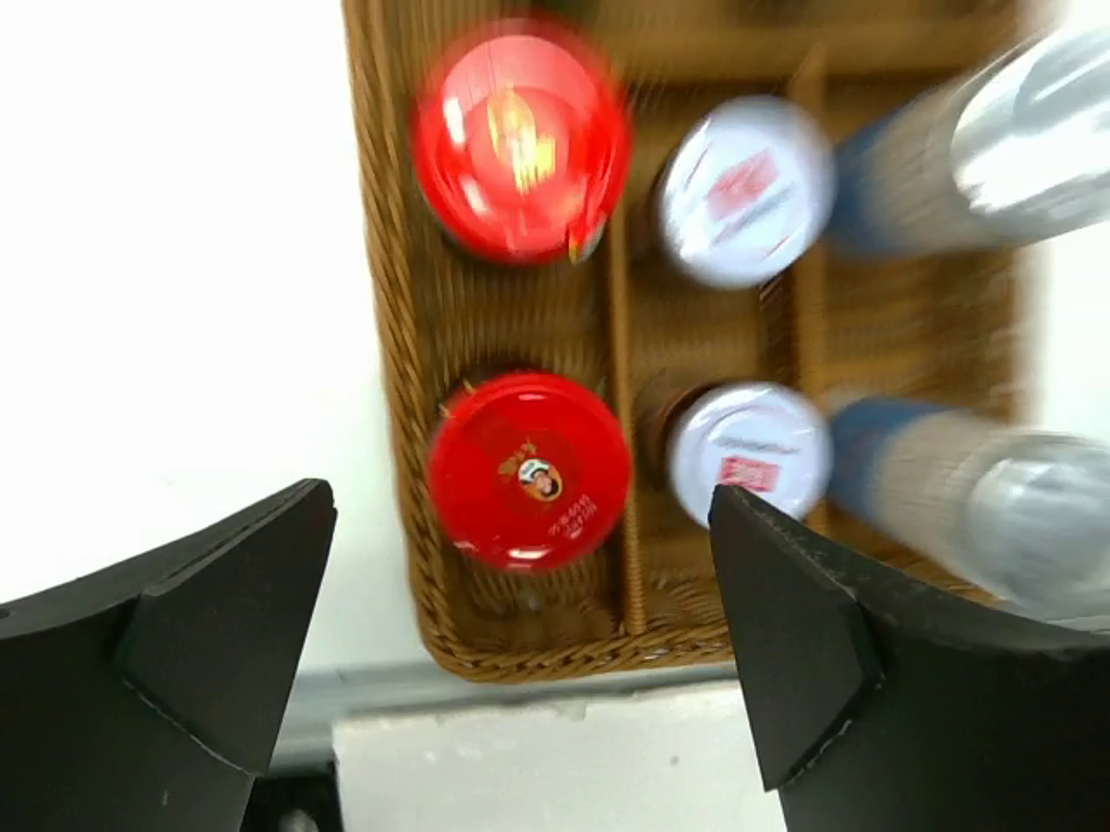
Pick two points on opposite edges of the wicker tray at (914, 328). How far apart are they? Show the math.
Physical size ≈ 28.7 cm
Edges: (382, 341), (1010, 341)
Size in pixels = 1010 - 382 = 628 px
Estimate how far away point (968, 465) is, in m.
0.233
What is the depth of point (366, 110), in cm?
27.5
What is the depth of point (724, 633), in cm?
32.8
